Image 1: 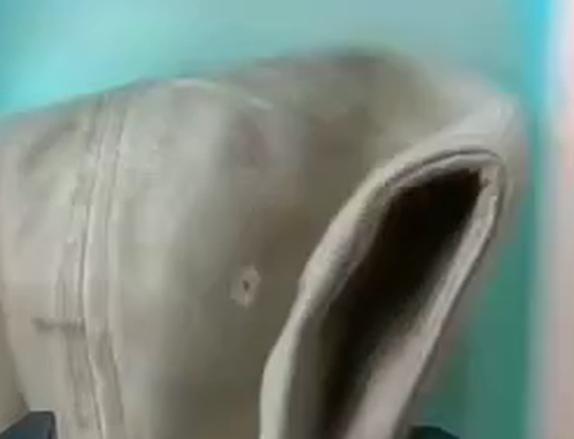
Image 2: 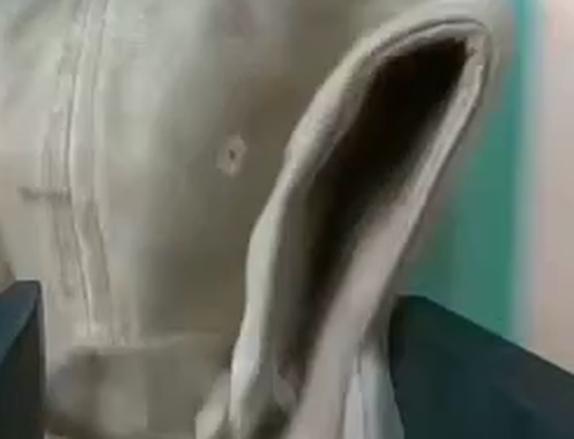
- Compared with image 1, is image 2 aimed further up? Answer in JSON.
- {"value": "no"}
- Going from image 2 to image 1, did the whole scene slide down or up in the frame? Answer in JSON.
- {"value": "down"}
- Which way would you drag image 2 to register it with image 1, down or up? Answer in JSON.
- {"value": "down"}
